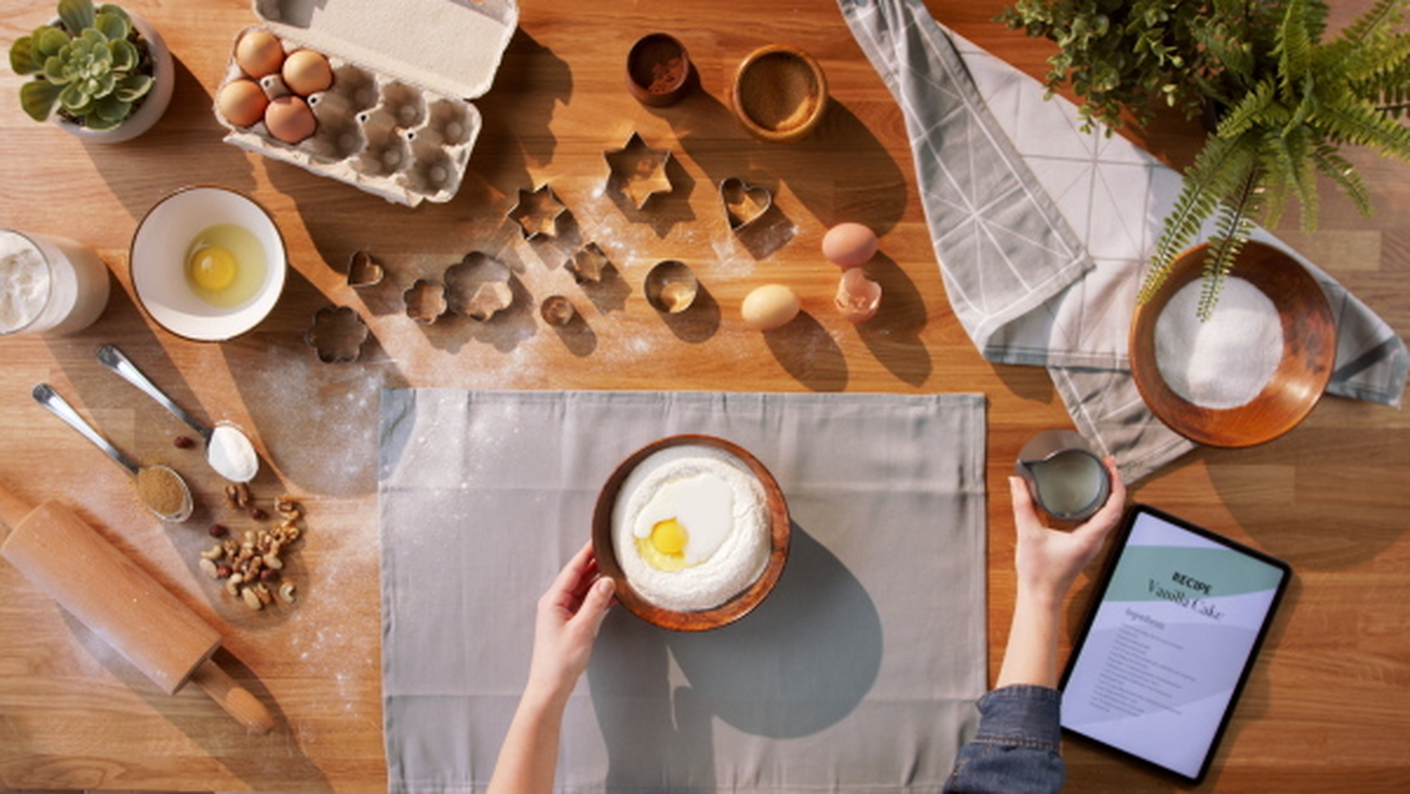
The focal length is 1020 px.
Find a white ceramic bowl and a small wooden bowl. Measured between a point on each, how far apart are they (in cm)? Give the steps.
White ceramic bowl: pixel (170, 261), depth ≈ 101.9 cm
Small wooden bowl: pixel (1284, 381), depth ≈ 99.2 cm
Gap across the image ≈ 110.8 cm
Depth gap = 101.9 - 99.2 = 2.7 cm
Straight-line distance = √(gap across the image² + depth gap²) = √(110.8² + 2.7²) = 110.8 cm
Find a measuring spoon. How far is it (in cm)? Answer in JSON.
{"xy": [203, 431], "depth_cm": 104.5}
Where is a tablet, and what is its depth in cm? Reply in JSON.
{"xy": [1169, 642], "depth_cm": 103.8}
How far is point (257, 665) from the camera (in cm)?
104.7
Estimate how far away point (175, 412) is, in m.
1.042
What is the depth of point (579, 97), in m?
1.059
